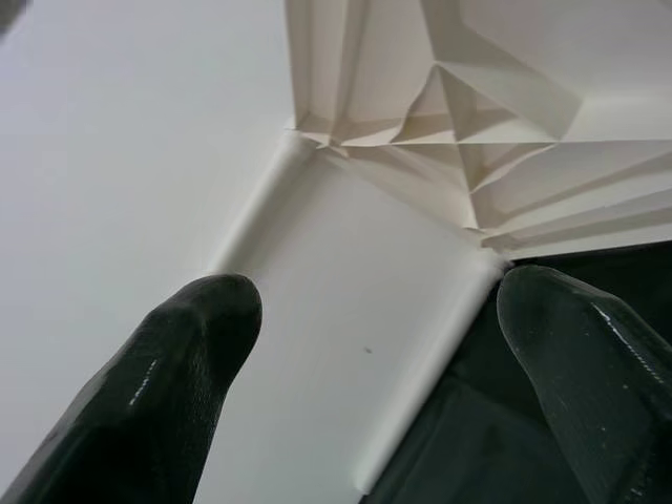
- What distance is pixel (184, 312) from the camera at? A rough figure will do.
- It's roughly 7 centimeters from the lens.
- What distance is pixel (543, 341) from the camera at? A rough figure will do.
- It's roughly 9 centimeters from the lens.
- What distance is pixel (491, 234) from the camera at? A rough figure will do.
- It's roughly 62 centimeters from the lens.
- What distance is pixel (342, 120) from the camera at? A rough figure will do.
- It's roughly 52 centimeters from the lens.
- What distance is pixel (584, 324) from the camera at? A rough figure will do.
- It's roughly 7 centimeters from the lens.
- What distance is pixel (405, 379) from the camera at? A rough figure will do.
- It's roughly 68 centimeters from the lens.
